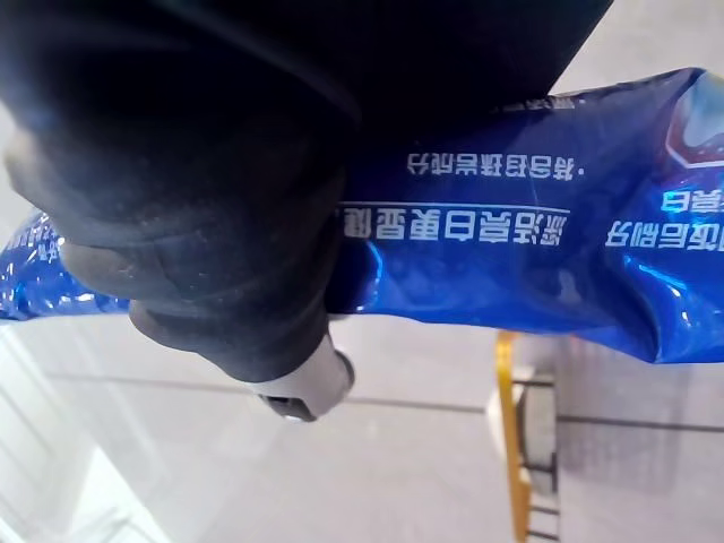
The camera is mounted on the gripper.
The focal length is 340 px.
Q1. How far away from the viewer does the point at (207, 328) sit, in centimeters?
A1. 8.3 centimeters.

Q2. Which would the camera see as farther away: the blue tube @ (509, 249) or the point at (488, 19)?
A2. The blue tube @ (509, 249).

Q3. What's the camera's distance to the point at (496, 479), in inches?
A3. 22.8 inches.

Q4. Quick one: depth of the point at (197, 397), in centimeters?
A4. 83.5 centimeters.

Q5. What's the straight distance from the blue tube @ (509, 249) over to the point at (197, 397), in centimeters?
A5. 90.1 centimeters.

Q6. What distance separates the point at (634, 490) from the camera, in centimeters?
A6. 48.2 centimeters.

